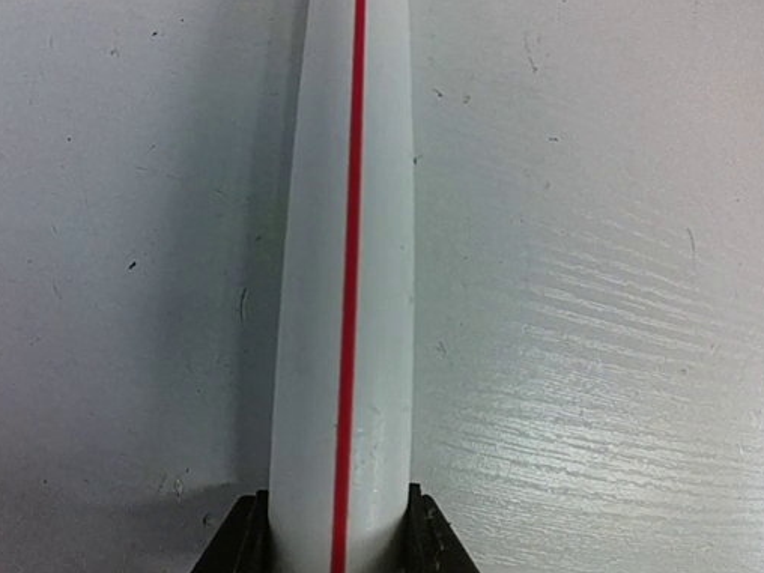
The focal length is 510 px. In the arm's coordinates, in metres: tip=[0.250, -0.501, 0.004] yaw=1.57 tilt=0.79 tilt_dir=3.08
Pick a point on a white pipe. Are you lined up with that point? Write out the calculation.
White pipe: at (310, 324)
Spot straight below the gripper: (339, 510)
Gap right in the image ≈ -0.006 m
Gap up in the image ≈ 0.038 m
Image right, in the arm's axes = (cos(yaw), sin(yaw)) = (cos(1.57), sin(1.57)) = (0.001, 1.000)
Image up, in the arm's axes = (-sin(yaw), cos(yaw)) = (-1.000, 0.001)
Move = gap right × image right + gap up × image up = -0.006 × (0.001, 1.000) + 0.038 × (-1.000, 0.001) = (-0.038, -0.006) m
New position = tip + move = (0.250, -0.501) + (-0.038, -0.006) = (0.212, -0.507) m
Distance to move = √((-0.038)² + (-0.006)²) = 0.038 m
Lined up (within 0.02 m)? 0.038 ≥ 0.02, so no
